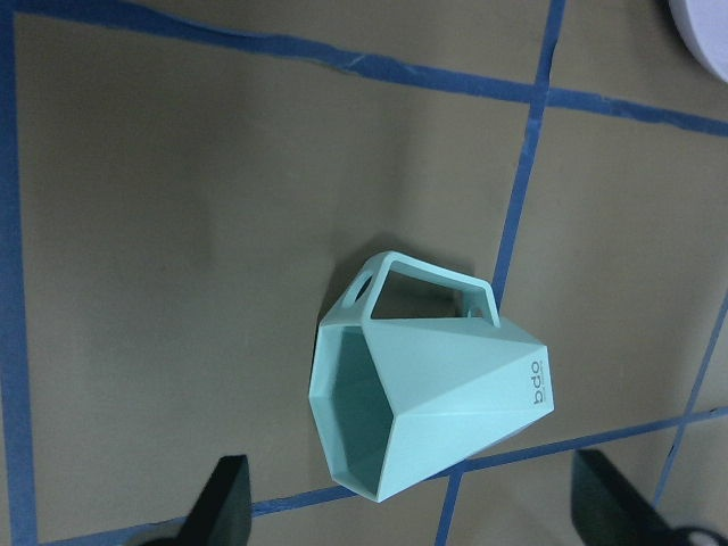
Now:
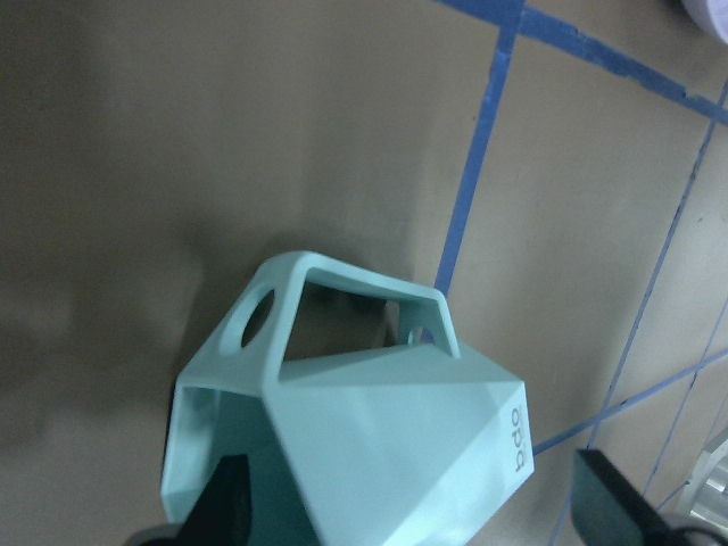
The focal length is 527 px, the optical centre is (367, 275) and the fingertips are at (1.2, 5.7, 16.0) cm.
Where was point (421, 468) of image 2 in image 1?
[454, 376]
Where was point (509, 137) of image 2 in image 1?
[547, 176]
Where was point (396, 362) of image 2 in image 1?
[451, 322]
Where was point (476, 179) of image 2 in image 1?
[520, 206]
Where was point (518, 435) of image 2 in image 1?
[537, 379]
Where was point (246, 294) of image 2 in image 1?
[358, 276]
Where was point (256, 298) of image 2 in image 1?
[363, 279]
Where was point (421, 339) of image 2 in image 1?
[475, 315]
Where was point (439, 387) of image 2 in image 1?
[475, 338]
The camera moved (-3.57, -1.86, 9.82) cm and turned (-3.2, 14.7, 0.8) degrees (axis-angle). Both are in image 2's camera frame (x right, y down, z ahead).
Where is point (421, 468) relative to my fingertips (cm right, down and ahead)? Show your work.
In image 1: (454, 376)
Lens distortion: small
Without the rotation = (454, 376) rotated by (3.2, -14.7, -0.8) degrees = (319, 345)
Parallax in y = 345 - 468 = -123 px
Pixels from centre = 345 - 275 = 70 px
Depth = (focal length × move down - pixels from centre × move ahead) / parallax = (527 × (-1.86) - 70 × 9.82) / (-123) = (-980.22 - 687.4) / (-123) = -1667.62 / (-123) = 13.6 cm
Right of the camera = (x - centre x) × depth / focal length = (421 - 367) × 13.6 / 527 = 1.4 cm
Down from the camera = (y - centre y) × depth / focal length = (468 - 275) × 13.6 / 527 = 5.0 cm
Offset = (right, down, depth) - fingertips = (1.4, 5.0, 13.6) - (1.2, 5.7, 16.0) = (0.2, -0.7, -2.4) cm
Between the fingers? maybe
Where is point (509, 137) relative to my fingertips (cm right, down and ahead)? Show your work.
In image 1: (547, 176)
Lens distortion: small
Without the rotation = (547, 176) rotated by (3.2, -14.7, -0.8) degrees = (405, 149)
Parallax in x = 405 - 509 = -104 px
Pixels from centre = 405 - 367 = 38 px
Depth = (focal length × move right - pixels from centre × move ahead) / parallax = (527 × (-3.57) - 38 × 9.82) / (-104) = (-1881.39 - 373.16) / (-104) = -2254.55 / (-104) = 21.7 cm
Right of the camera = (x - centre x) × depth / focal length = (509 - 367) × 21.7 / 527 = 5.8 cm
Down from the camera = (y - centre y) × depth / focal length = (137 - 275) × 21.7 / 527 = -5.7 cm
Offset = (right, down, depth) - fingertips = (5.8, -5.7, 21.7) - (1.2, 5.7, 16.0) = (4.6, -11.4, 5.7) cm
Between the fingers? no
